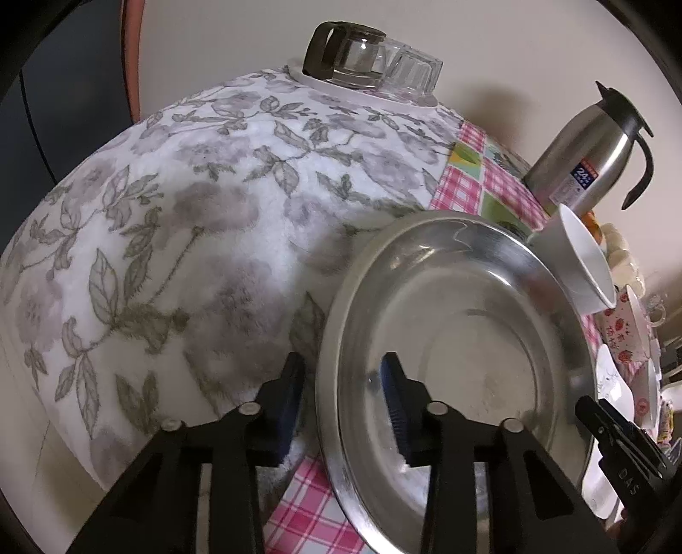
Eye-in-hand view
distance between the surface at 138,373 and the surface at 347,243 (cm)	14.8
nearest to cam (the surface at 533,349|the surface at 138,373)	surface at 138,373
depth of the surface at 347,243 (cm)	16.8
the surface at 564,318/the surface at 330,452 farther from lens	surface at 564,318
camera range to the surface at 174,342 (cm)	11.4
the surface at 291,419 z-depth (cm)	8.5
